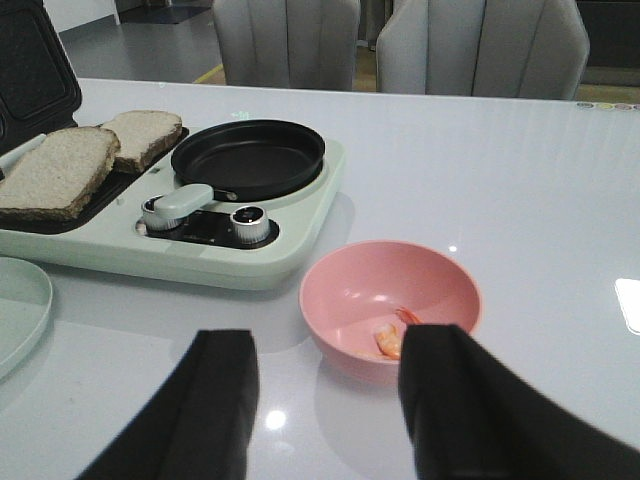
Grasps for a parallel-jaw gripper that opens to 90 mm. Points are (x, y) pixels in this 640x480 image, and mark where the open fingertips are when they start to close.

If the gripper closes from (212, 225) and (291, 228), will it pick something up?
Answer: No

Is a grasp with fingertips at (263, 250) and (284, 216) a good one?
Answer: No

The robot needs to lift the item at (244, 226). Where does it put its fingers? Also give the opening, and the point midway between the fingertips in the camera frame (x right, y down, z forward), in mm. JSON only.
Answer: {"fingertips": [[219, 233], [280, 225]], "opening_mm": 53, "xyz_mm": [-59, 1, 429]}

